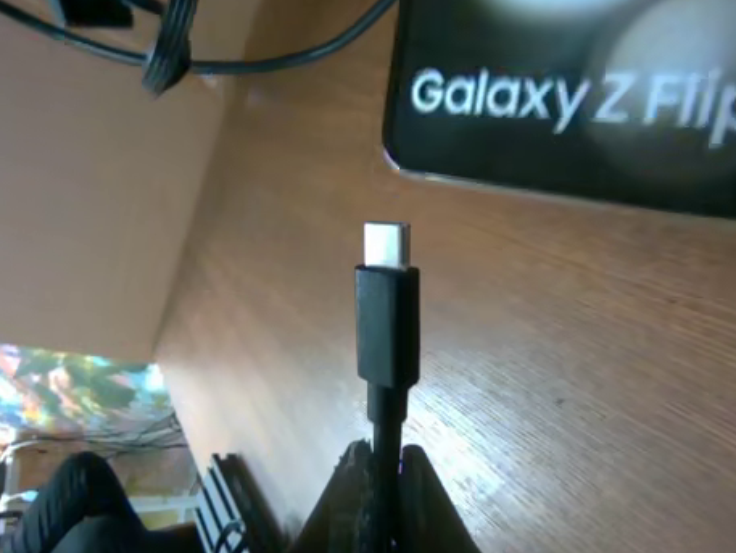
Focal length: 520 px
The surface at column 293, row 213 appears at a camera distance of 472 mm.
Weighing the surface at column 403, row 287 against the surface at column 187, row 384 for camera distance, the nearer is the surface at column 403, row 287.
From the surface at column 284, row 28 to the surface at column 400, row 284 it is 605 mm.
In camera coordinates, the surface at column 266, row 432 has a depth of 426 mm.
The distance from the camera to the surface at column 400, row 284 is 81 mm.
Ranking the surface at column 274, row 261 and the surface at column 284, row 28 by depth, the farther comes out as the surface at column 284, row 28.
